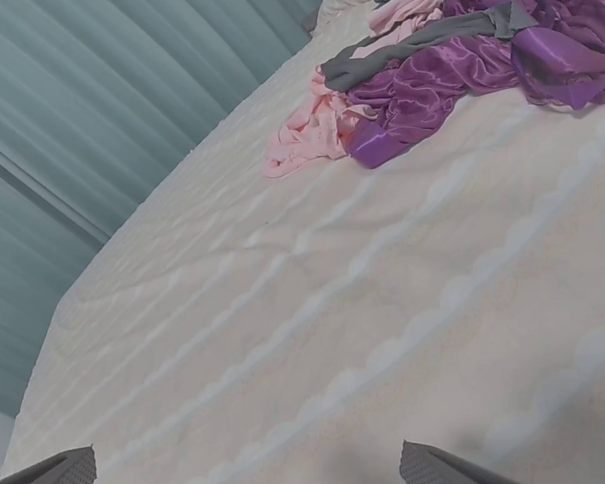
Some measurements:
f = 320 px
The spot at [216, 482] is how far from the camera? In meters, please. 0.185 m, roughly.
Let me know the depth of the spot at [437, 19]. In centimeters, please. About 36.6 cm from the camera.
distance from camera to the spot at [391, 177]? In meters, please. 0.303 m.
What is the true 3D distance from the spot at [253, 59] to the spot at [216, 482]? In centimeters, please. About 159.3 cm.
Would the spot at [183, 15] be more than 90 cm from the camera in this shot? yep
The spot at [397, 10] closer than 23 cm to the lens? nope
